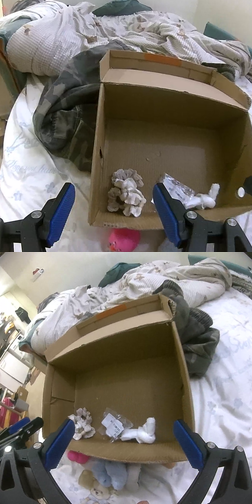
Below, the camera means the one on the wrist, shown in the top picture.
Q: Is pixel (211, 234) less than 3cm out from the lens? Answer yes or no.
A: no
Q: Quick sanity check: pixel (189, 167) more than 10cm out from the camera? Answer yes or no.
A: yes
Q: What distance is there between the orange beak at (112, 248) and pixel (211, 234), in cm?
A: about 16.4cm
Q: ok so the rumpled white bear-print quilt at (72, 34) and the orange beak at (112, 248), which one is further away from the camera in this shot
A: the rumpled white bear-print quilt
